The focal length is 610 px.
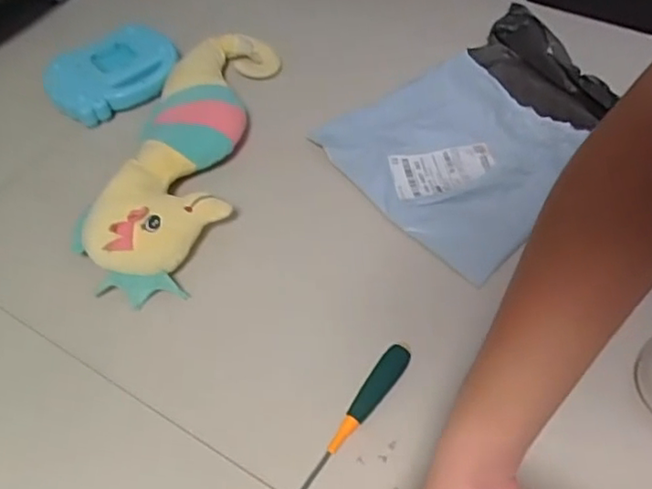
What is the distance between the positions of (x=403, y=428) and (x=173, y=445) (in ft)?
0.698

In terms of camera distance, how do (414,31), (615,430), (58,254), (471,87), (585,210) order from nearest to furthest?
1. (585,210)
2. (615,430)
3. (58,254)
4. (471,87)
5. (414,31)

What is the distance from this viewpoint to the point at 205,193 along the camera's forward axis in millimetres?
690

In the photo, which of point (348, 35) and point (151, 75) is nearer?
point (151, 75)

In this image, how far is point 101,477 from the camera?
1.806ft

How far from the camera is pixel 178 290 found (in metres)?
0.656

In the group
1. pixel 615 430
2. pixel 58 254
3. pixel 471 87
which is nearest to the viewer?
pixel 615 430

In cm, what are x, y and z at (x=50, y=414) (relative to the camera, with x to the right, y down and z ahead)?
(-26.6, 16.4, 58.7)

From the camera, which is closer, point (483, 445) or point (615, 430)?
point (483, 445)

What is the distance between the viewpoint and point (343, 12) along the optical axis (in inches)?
45.76

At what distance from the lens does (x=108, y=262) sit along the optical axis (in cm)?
63.9

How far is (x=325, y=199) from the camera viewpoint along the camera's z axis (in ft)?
2.411

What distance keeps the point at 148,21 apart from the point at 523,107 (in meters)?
0.760

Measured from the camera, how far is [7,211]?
74.4cm

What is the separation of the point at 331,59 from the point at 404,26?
18.3 cm

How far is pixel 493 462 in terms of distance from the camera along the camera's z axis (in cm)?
36.7

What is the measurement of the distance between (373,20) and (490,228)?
0.639 meters

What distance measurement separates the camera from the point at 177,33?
1.230 meters

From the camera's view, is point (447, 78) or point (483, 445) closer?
point (483, 445)

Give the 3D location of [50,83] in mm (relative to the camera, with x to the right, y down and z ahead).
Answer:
(-390, -228, 861)

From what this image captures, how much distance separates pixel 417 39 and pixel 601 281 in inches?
36.66

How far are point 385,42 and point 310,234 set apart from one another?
0.641 metres

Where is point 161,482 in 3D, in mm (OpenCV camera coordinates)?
(-148, 214, 546)
